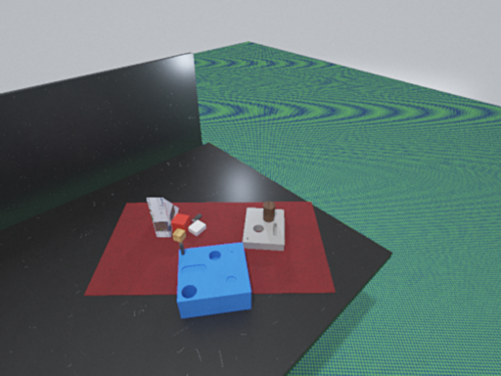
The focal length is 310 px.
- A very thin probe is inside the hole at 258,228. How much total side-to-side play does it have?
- 4 centimeters
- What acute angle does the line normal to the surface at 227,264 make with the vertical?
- 0 degrees
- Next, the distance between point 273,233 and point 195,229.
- 25 centimeters
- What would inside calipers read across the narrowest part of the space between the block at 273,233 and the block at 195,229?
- 13 centimeters
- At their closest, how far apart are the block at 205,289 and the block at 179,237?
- 9 centimeters
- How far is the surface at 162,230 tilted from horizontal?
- 90 degrees
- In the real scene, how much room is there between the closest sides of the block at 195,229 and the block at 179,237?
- 2 centimeters
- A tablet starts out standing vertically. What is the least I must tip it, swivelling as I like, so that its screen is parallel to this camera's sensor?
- 38 degrees
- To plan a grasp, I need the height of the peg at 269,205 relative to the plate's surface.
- 6 centimeters
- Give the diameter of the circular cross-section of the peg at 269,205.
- 4 centimeters
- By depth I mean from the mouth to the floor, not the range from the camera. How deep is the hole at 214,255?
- 3 centimeters
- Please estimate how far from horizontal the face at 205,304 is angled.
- 90 degrees
